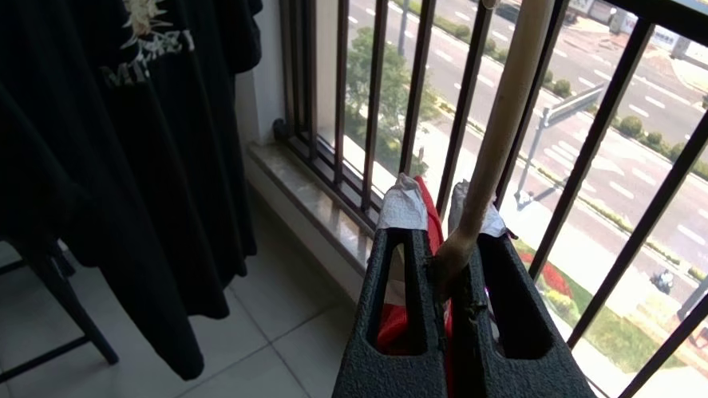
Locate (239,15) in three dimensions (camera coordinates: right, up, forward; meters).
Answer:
(-0.150, 0.243, 0.716)

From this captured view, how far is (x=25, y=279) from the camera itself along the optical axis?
1.446 m

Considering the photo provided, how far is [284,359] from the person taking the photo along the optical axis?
128.2 centimetres

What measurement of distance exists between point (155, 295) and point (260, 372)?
643 millimetres

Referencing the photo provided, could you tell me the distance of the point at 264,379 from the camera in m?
1.247

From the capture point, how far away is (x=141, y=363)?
1282 millimetres

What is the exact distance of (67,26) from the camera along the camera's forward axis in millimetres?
532

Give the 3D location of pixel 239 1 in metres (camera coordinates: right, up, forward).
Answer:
(-0.149, 0.258, 0.707)

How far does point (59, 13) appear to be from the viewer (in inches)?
20.65

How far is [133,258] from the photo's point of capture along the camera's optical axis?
0.646m

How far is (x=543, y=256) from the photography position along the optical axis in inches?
40.61

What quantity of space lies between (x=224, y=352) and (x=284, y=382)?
0.173 metres

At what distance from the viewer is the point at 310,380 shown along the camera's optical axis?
1240mm

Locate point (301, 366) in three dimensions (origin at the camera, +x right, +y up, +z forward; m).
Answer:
(-0.126, -0.410, 1.267)

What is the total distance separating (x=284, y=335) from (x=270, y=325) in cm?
4.6
